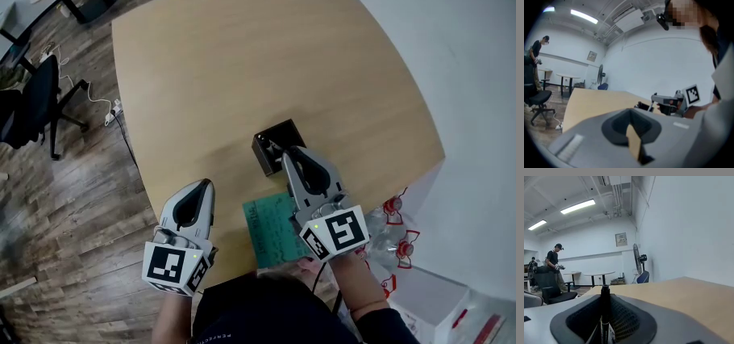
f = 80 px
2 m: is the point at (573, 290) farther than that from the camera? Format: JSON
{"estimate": true}

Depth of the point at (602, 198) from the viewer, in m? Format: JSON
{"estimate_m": 1.98}

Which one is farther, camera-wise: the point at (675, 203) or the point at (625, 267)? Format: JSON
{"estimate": "point at (625, 267)"}

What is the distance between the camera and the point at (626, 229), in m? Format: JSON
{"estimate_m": 3.27}

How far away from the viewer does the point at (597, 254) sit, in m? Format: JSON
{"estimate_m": 3.25}

